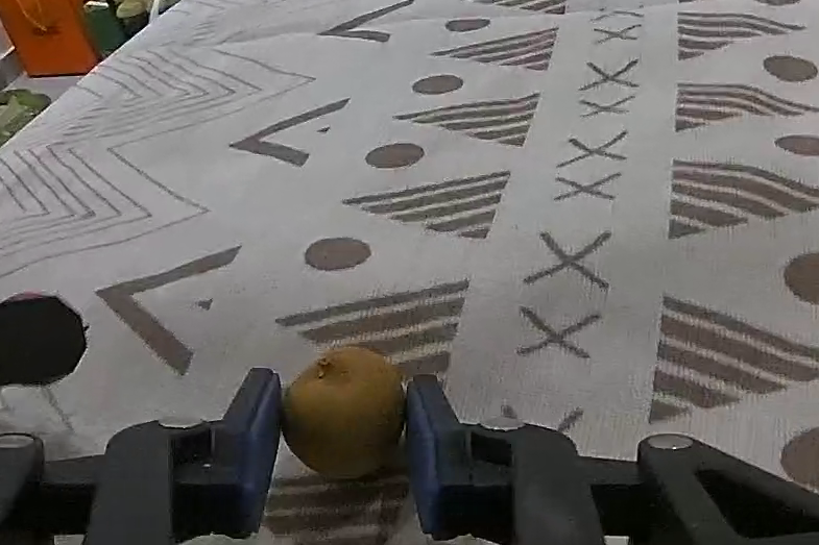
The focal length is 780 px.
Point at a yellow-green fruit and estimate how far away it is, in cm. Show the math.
Position in the image: (345, 405)
Edges: (342, 348), (342, 478)
Span in pixels = 478 - 348 = 130 px
Real span ≈ 2.3 cm
Distance = focal length × real span / span in pixels = 780 × 2.3 / 130 = 13.8 cm
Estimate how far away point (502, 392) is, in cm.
16.7
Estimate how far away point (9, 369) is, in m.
0.12
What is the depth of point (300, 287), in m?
0.21
